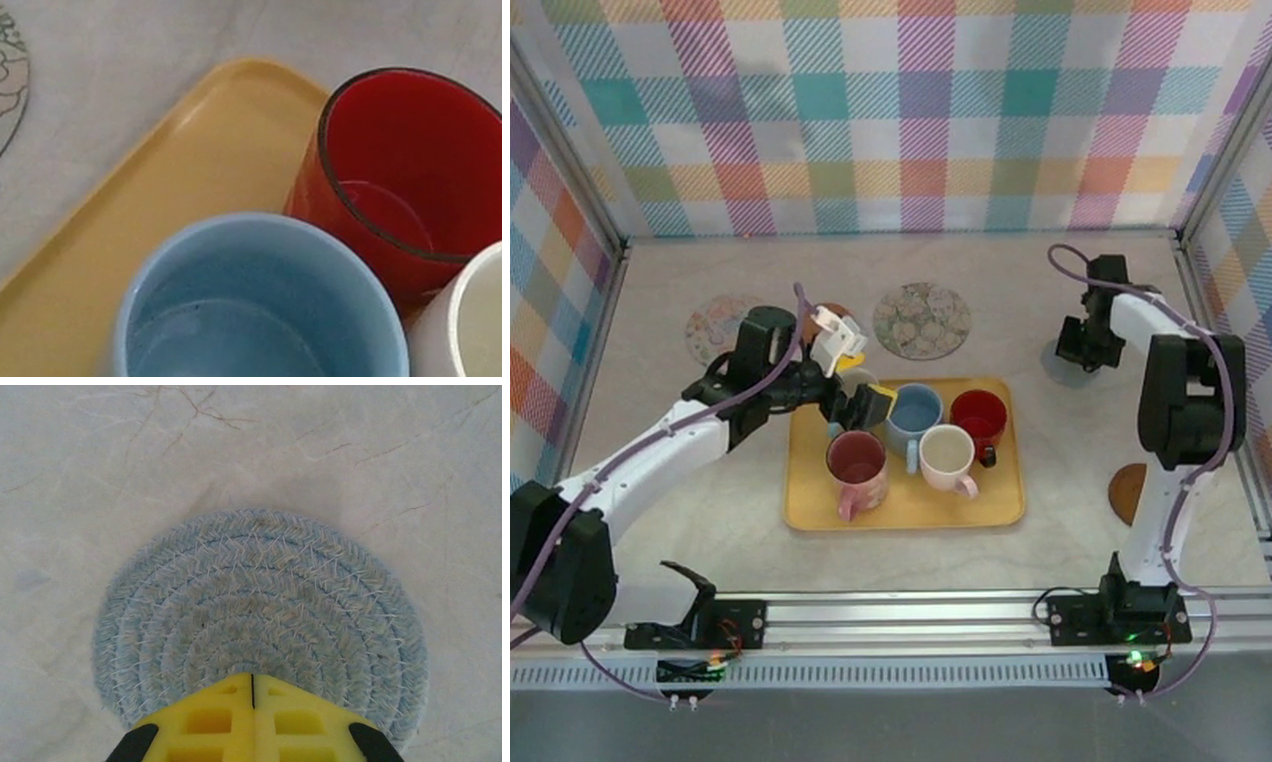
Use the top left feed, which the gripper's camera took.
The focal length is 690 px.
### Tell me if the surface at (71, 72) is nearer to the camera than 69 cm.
yep

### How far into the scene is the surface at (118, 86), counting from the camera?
It's about 35.4 cm away.

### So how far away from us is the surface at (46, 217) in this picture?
That's 30.8 cm.

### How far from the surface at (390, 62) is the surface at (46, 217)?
Around 21.9 cm, point to point.

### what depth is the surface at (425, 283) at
Its depth is about 25.0 cm.

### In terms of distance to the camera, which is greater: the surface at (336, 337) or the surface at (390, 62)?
The surface at (390, 62) is further away.

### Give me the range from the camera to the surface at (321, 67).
39.2 cm or so.

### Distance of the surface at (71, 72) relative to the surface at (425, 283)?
Somewhere around 20.9 cm.

